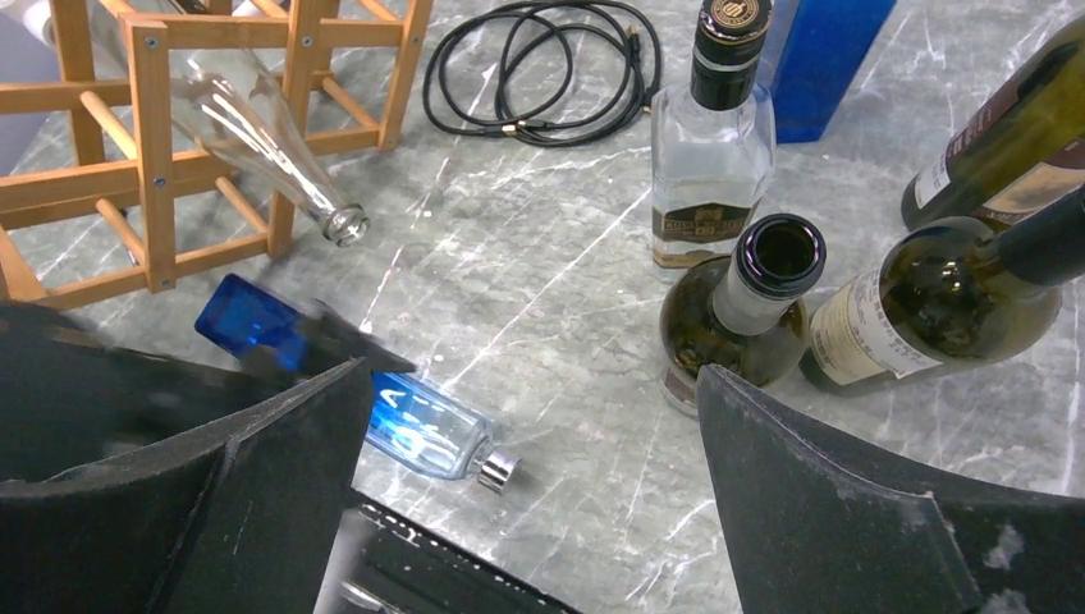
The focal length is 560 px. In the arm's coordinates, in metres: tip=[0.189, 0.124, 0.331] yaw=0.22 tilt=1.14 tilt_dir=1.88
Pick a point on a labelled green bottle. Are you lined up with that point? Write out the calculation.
Labelled green bottle: at (934, 301)
Spot straight below the gripper: (619, 428)
Gap right in the image ≈ 0.163 m
Gap up in the image ≈ 0.049 m
Image right, in the arm's axes = (cos(yaw), sin(yaw)) = (cos(0.22), sin(0.22)) = (0.976, 0.218)
Image up, in the arm's axes = (-sin(yaw), cos(yaw)) = (-0.218, 0.976)
Move = gap right × image right + gap up × image up = 0.163 × (0.976, 0.218) + 0.049 × (-0.218, 0.976) = (0.148, 0.083) m
New position = tip + move = (0.189, 0.124) + (0.148, 0.083) = (0.337, 0.207) m
Length of the move = √(0.148² + 0.083²) = 0.170 m
Lined up (within 0.02 m)? 0.170 ≥ 0.02, so no
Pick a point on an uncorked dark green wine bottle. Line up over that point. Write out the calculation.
Uncorked dark green wine bottle: at (749, 308)
Spot straight below the gripper: (619, 428)
Gap right in the image ≈ 0.068 m
Gap up in the image ≈ 0.032 m
Image right, in the arm's axes = (cos(yaw), sin(yaw)) = (cos(0.22), sin(0.22)) = (0.976, 0.218)
Image up, in the arm's axes = (-sin(yaw), cos(yaw)) = (-0.218, 0.976)
Move = gap right × image right + gap up × image up = 0.068 × (0.976, 0.218) + 0.032 × (-0.218, 0.976) = (0.059, 0.046) m
New position = tip + move = (0.189, 0.124) + (0.059, 0.046) = (0.248, 0.170) m
Length of the move = √(0.059² + 0.046²) = 0.075 m
Lined up already (within 0.02 m)? 0.075 ≥ 0.02, so no
